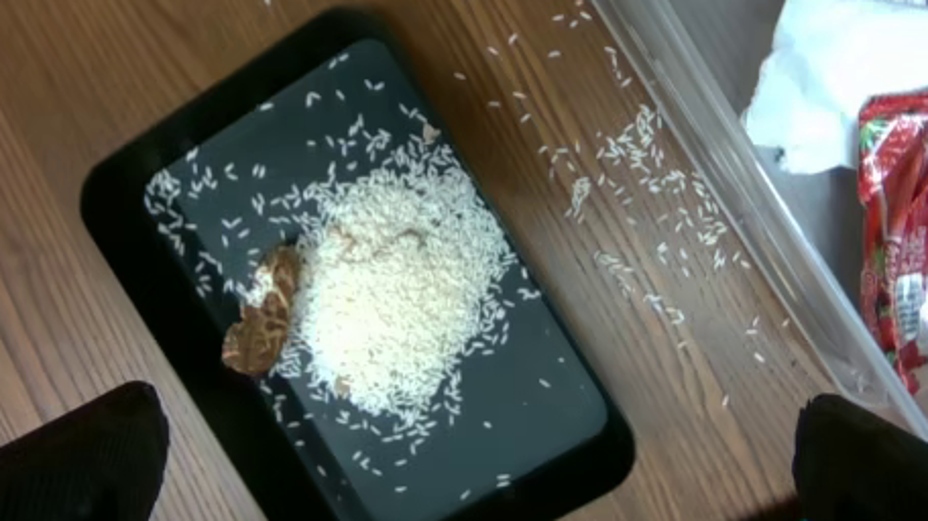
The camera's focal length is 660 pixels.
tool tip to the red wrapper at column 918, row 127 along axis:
20.9 centimeters
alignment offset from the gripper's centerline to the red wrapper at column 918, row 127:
19.7 centimeters right, 3.4 centimeters down
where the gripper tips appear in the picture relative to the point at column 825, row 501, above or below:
above
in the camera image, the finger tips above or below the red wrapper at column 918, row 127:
below
